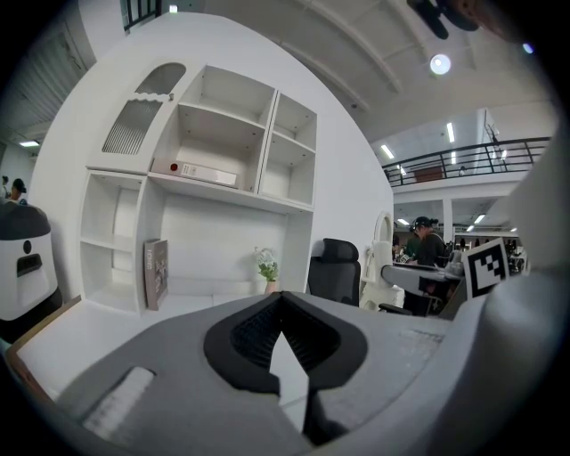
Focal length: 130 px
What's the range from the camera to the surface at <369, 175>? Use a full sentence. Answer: The z-distance from the camera to the surface at <369, 175> is 57.6 inches.
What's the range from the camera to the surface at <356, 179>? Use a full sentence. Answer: The z-distance from the camera to the surface at <356, 179> is 50.8 inches.
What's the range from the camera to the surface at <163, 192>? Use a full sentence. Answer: The z-distance from the camera to the surface at <163, 192> is 19.1 inches.
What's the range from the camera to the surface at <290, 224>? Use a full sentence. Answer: The z-distance from the camera to the surface at <290, 224> is 31.9 inches.
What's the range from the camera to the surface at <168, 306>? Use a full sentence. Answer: The z-distance from the camera to the surface at <168, 306> is 16.3 inches.
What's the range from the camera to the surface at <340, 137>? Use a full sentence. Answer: The z-distance from the camera to the surface at <340, 137> is 46.5 inches.
